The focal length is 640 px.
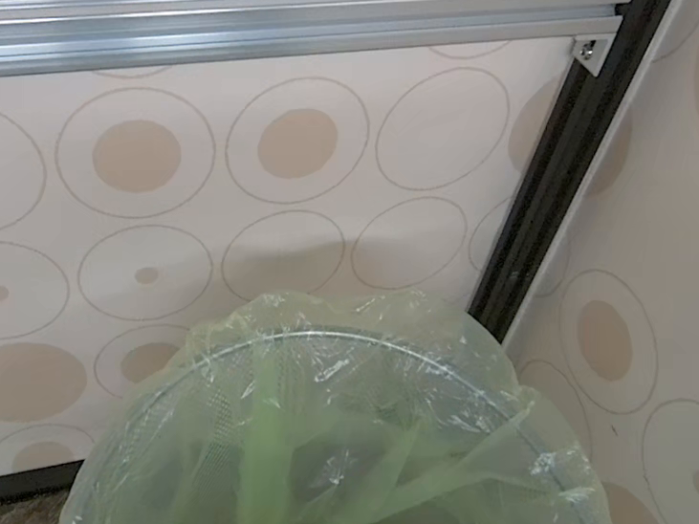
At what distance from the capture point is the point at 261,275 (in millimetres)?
535

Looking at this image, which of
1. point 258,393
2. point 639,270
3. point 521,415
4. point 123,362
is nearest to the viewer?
point 521,415

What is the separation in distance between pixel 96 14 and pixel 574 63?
13.03 inches

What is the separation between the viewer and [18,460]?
595 mm

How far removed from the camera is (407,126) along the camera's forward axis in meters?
0.471

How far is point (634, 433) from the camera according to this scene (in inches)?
20.38

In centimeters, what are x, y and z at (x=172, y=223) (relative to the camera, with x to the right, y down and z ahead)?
(-13.3, -2.8, 46.4)

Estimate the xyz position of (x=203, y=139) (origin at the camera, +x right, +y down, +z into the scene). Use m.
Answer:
(-0.100, -0.078, 0.421)

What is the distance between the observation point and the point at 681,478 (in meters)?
0.480

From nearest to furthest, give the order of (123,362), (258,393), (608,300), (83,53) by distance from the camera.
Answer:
(83,53) < (258,393) < (608,300) < (123,362)

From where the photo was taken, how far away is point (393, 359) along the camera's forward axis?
15.65 inches

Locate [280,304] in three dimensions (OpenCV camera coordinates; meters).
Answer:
(-0.044, 0.023, 0.389)

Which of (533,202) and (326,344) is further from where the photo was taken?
(533,202)

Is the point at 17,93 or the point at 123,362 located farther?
the point at 123,362

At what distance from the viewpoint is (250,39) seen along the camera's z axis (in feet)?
1.130

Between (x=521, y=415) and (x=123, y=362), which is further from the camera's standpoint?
(x=123, y=362)

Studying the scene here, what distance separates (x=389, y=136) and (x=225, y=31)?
16.8 cm

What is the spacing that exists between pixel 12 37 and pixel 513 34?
11.36 inches

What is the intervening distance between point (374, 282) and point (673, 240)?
0.234 meters

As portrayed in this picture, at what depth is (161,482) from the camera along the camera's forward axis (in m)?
0.373

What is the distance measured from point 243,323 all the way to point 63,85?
6.74 inches

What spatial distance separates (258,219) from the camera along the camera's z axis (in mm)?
490

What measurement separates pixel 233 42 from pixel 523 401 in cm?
24.6
